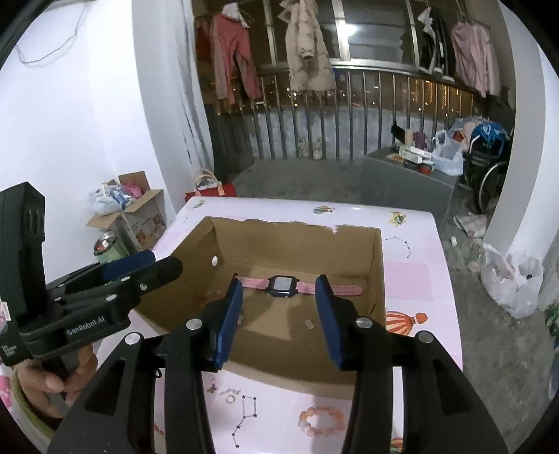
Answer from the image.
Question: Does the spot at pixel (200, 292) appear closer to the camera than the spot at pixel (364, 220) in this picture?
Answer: yes

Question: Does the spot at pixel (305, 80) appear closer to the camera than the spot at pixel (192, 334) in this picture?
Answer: no

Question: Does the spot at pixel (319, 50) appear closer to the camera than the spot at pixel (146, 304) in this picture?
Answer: no

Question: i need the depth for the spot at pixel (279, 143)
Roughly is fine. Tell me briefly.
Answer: The spot at pixel (279, 143) sits about 2330 millimetres away.

